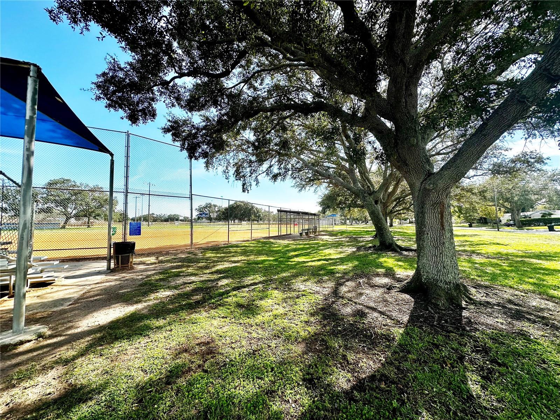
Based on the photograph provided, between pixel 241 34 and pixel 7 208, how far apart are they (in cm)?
785

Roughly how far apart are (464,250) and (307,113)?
9887mm

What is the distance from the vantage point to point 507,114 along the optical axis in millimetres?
2852

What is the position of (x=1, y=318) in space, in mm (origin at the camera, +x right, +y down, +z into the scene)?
(-4100, 1598, 3018)

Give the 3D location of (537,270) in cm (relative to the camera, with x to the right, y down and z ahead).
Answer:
(704, 164, 561)

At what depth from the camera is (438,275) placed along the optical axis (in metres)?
3.60

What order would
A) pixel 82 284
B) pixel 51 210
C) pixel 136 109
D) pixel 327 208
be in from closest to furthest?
1. pixel 82 284
2. pixel 136 109
3. pixel 51 210
4. pixel 327 208

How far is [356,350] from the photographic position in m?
2.27

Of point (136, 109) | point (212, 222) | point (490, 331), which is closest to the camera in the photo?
point (490, 331)

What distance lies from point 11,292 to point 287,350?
5500 mm

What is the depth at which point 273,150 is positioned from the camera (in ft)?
27.3

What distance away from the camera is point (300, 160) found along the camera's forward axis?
10.7m

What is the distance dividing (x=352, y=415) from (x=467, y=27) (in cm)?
614

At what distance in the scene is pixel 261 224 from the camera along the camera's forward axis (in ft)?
68.4

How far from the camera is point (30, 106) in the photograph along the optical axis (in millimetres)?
2643

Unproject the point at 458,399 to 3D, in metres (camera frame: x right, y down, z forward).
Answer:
(1.44, 1.52, 1.65)

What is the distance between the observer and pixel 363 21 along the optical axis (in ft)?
12.0

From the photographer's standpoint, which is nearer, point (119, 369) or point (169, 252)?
point (119, 369)

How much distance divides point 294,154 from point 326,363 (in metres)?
9.21

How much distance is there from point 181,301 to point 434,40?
6.35 meters

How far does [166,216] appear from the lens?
10352mm

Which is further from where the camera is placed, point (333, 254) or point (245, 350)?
point (333, 254)

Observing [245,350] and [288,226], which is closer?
[245,350]
